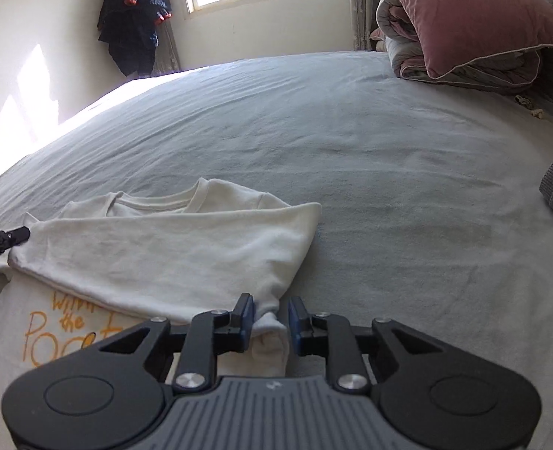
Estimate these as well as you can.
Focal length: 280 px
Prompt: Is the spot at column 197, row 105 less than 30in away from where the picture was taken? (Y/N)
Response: Y

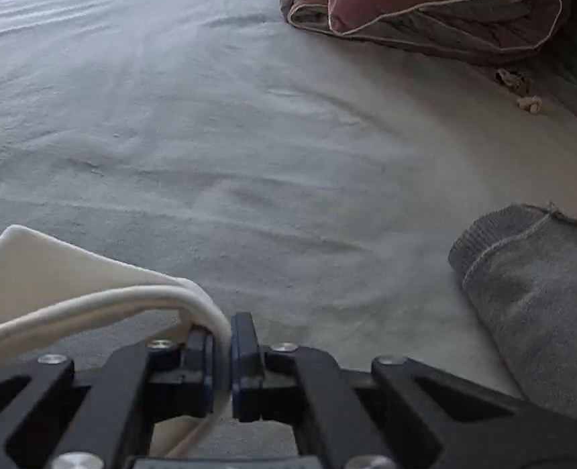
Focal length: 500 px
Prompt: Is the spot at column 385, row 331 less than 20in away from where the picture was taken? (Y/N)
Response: Y

